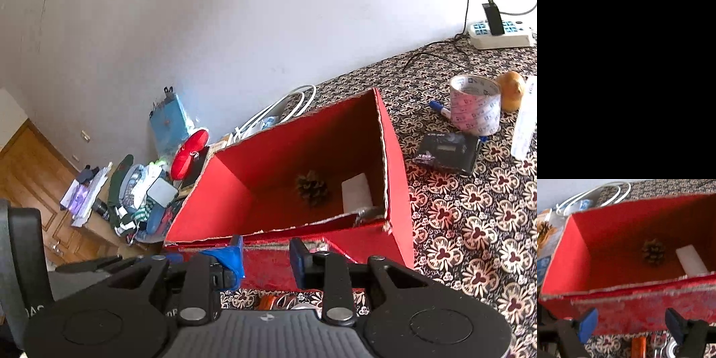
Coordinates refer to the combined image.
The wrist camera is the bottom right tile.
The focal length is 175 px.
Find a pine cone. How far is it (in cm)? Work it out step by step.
Position in the image: (653, 252)
Opposite edges: (653, 239), (653, 264)
Apparent size = 264 − 239 = 25 px
True size ≈ 5.0 cm
Distance = focal length × true size / apparent size = 175 × 5.0 / 25 = 35.0 cm
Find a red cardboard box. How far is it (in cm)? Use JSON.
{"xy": [619, 244], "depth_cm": 37.7}
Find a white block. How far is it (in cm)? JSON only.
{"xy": [690, 259], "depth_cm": 33.3}
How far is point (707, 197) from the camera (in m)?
0.287
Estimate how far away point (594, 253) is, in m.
0.394
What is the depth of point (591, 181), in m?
0.655
